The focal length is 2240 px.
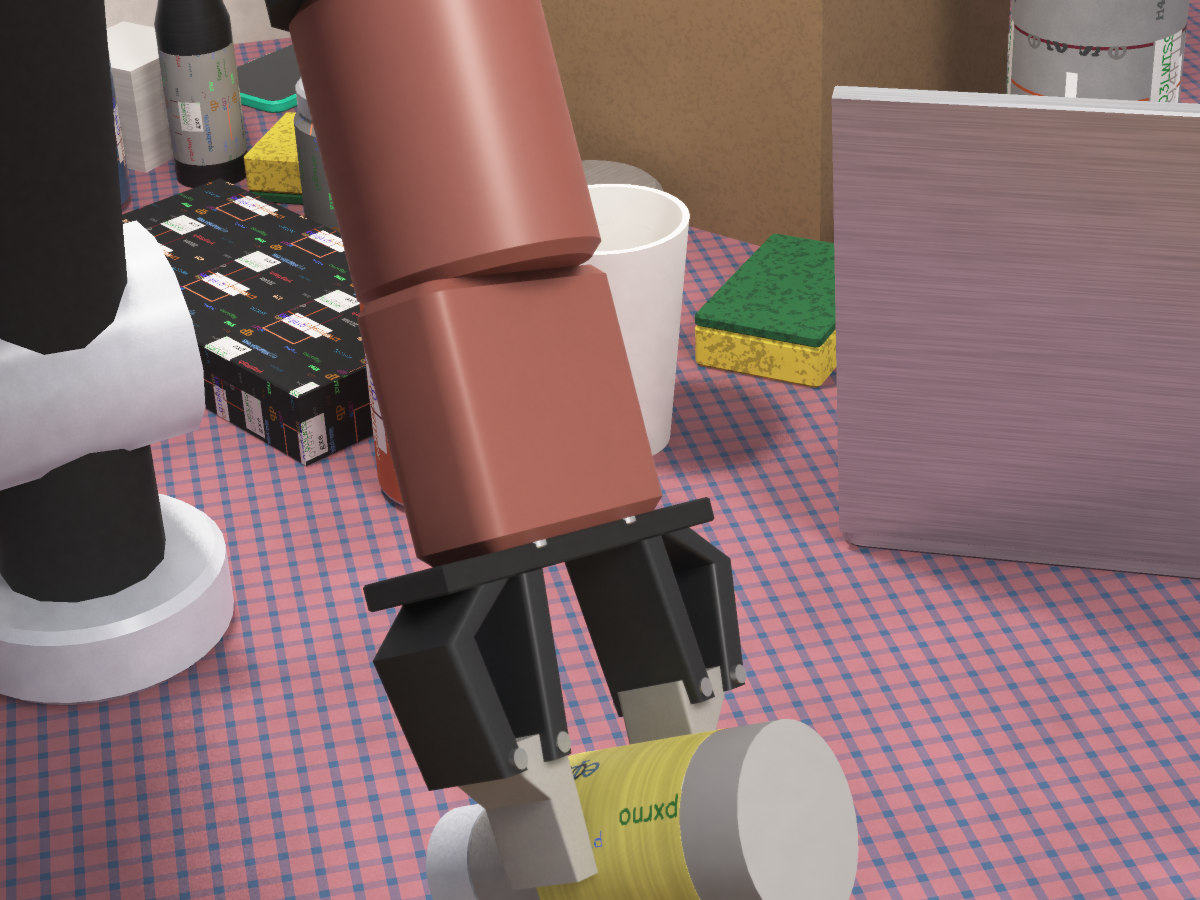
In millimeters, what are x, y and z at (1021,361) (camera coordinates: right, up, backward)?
(163, 34, -865)

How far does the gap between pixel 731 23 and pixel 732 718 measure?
17.53 inches

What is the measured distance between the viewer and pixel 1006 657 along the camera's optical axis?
0.877 metres

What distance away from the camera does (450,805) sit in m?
0.813

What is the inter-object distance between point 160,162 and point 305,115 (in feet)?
0.648

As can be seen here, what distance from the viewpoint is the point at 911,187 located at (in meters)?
0.824

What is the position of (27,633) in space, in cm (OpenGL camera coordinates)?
(-22.0, -7.0, -85.9)

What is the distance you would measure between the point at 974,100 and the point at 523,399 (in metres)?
0.357

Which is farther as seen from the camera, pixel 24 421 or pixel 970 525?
pixel 970 525

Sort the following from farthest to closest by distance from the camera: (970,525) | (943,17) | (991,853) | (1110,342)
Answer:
(943,17) → (970,525) → (1110,342) → (991,853)

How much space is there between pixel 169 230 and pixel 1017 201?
0.515 metres

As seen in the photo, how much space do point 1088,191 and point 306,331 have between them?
40.7 cm

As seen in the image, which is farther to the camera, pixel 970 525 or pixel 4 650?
pixel 970 525

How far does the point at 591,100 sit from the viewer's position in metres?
1.240

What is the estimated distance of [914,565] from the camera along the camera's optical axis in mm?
936

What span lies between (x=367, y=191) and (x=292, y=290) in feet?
2.031

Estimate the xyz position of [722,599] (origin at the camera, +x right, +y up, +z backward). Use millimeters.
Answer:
(29, -36, -538)

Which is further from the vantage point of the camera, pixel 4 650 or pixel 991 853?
pixel 4 650

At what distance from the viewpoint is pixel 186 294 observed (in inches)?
43.39

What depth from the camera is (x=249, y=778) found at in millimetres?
831

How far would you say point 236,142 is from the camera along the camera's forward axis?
4.274 ft

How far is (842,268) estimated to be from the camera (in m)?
0.856

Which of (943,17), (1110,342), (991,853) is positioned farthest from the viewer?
(943,17)
